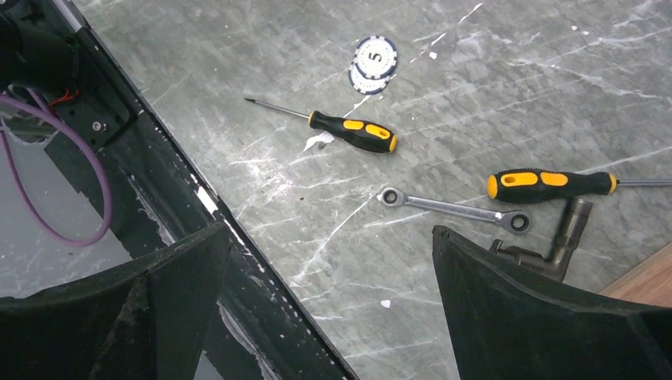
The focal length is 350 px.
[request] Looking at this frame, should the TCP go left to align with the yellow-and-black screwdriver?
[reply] Nope
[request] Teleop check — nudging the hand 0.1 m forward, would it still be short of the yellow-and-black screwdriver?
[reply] Yep
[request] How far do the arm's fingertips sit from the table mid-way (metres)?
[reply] 0.200 m
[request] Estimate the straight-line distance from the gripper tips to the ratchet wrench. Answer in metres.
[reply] 0.208 m
